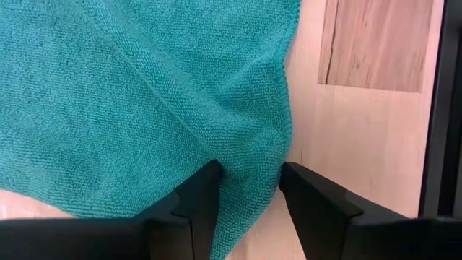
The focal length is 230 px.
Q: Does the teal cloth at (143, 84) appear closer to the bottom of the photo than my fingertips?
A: No
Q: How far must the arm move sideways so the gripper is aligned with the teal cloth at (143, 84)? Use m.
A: Left: 0.052 metres
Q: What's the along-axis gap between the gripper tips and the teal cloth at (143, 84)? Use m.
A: ~0.013 metres
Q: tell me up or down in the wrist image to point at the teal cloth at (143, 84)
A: Up
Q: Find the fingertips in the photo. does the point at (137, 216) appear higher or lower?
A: Lower
